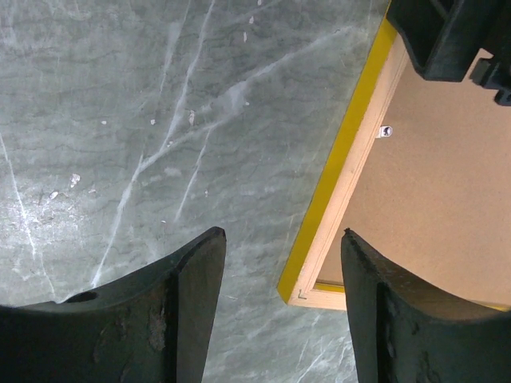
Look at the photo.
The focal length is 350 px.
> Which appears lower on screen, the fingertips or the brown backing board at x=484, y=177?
The fingertips
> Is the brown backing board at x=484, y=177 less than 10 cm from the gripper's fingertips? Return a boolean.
False
